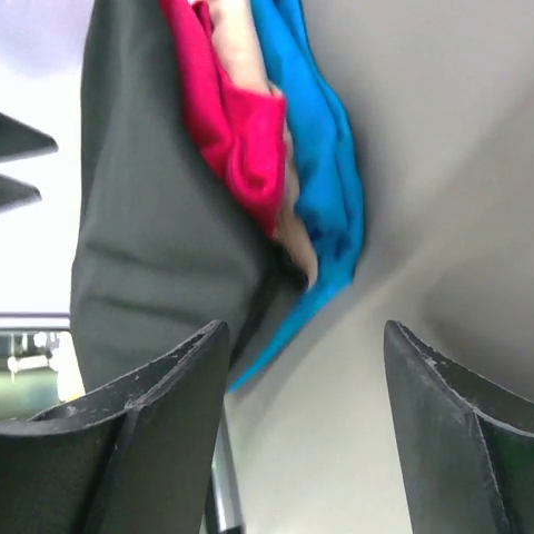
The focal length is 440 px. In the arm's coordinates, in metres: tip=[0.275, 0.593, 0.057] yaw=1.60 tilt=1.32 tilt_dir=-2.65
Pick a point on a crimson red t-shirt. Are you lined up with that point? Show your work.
Crimson red t-shirt: pixel (229, 124)
Going straight down, the gripper lands at: (383, 332)
Error right in the picture ≈ -0.036 m
Error up in the picture ≈ 0.088 m
Picture right, in the arm's axes = (cos(yaw), sin(yaw)) = (cos(1.60), sin(1.60)) = (-0.029, 1.000)
Picture up, in the arm's axes = (-sin(yaw), cos(yaw)) = (-1.000, -0.029)
Move = error right × picture right + error up × picture up = -0.036 × (-0.029, 1.000) + 0.088 × (-1.000, -0.029) = (-0.087, -0.039) m
Goal = tip + move = (0.275, 0.593) + (-0.087, -0.039) = (0.188, 0.554) m
Distance to move = √((-0.087)² + (-0.039)²) = 0.095 m
Lined up (within 0.02 m)? 0.095 ≥ 0.02, so no
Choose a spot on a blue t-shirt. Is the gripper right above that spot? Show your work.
Blue t-shirt: pixel (327, 156)
Going straight down, the gripper lands at: (383, 332)
Error right in the picture ≈ -0.009 m
Error up in the picture ≈ 0.070 m
Picture right, in the arm's axes = (cos(yaw), sin(yaw)) = (cos(1.60), sin(1.60)) = (-0.029, 1.000)
Picture up, in the arm's axes = (-sin(yaw), cos(yaw)) = (-1.000, -0.029)
Move = error right × picture right + error up × picture up = -0.009 × (-0.029, 1.000) + 0.070 × (-1.000, -0.029) = (-0.070, -0.011) m
Goal = tip + move = (0.275, 0.593) + (-0.070, -0.011) = (0.205, 0.582) m
Distance to move = √((-0.070)² + (-0.011)²) = 0.071 m
Lined up (within 0.02 m)? 0.071 ≥ 0.02, so no
